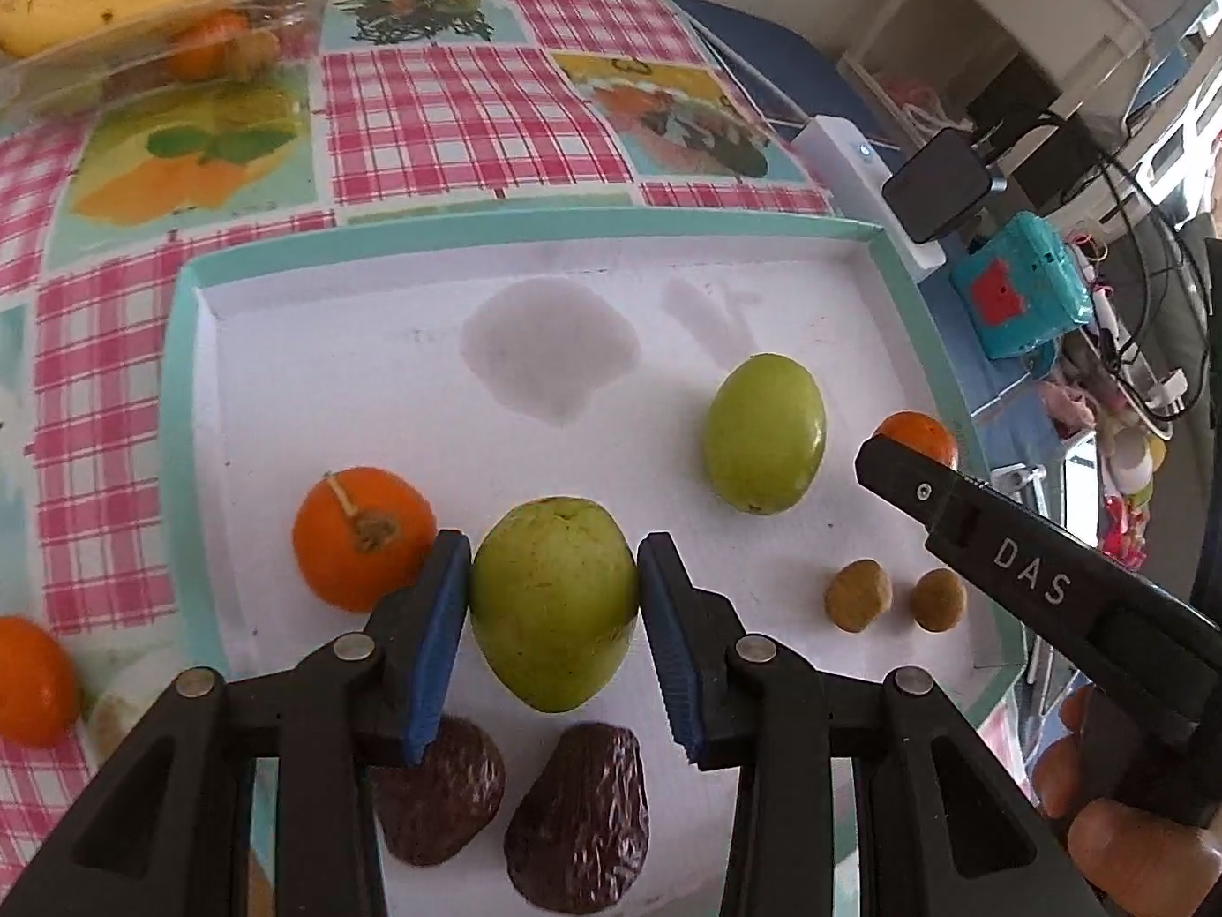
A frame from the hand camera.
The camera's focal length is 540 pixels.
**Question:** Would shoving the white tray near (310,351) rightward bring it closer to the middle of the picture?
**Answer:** yes

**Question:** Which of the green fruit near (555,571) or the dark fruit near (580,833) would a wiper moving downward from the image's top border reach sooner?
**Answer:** the green fruit

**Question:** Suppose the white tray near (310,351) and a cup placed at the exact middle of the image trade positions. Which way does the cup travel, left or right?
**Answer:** left

